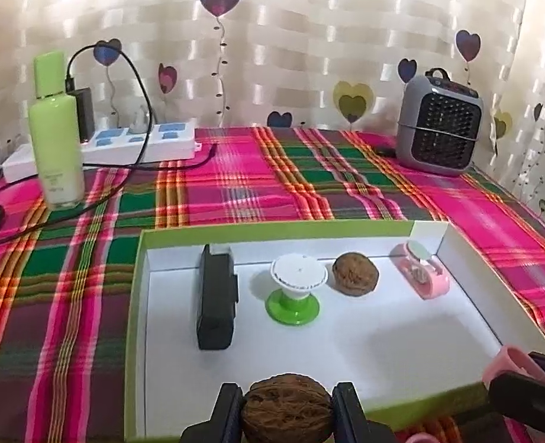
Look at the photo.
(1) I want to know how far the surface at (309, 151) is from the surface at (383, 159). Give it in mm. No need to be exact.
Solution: About 107 mm
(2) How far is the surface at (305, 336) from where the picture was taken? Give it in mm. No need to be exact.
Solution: About 209 mm
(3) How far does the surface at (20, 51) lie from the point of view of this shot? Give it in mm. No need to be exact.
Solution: About 422 mm
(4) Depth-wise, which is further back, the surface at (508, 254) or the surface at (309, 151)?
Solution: The surface at (309, 151)
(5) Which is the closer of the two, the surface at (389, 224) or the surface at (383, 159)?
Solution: The surface at (389, 224)
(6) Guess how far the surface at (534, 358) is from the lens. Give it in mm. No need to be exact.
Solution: About 126 mm
